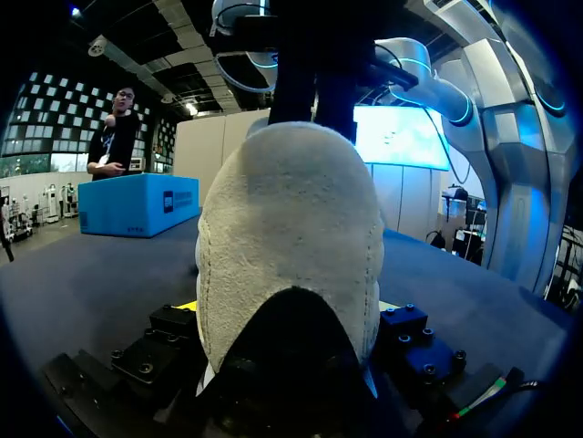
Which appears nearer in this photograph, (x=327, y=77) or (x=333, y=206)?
(x=333, y=206)

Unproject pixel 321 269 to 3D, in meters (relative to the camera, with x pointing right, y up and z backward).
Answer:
(0.011, -0.016, -0.065)

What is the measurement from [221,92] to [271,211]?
5.662 meters

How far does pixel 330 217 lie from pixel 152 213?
0.431 m

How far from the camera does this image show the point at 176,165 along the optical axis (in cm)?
233.3

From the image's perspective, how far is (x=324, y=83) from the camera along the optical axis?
0.296ft

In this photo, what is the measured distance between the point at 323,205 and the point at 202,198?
263.2cm

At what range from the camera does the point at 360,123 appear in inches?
69.55

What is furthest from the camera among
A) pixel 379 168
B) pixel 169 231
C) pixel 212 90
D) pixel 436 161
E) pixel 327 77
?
pixel 212 90

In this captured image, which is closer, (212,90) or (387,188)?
(387,188)

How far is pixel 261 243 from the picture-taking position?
0.216 feet

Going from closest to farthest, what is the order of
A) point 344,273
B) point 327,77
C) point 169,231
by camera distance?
point 344,273 < point 327,77 < point 169,231

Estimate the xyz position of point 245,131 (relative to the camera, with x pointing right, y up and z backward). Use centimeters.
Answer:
(-56.5, 116.4, -221.4)

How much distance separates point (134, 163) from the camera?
2.538m

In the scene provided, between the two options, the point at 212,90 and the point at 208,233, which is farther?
the point at 212,90

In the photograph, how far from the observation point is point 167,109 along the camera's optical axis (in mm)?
4462

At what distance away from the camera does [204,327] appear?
6.5cm

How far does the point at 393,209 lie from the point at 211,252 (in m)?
2.588

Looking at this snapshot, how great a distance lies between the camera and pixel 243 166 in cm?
6.8

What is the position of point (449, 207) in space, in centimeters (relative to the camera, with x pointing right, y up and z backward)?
(235.4, 23.4, -211.4)

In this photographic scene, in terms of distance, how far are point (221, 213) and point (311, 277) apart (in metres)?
0.040

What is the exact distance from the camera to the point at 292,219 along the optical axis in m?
0.066

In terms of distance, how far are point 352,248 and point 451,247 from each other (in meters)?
2.829
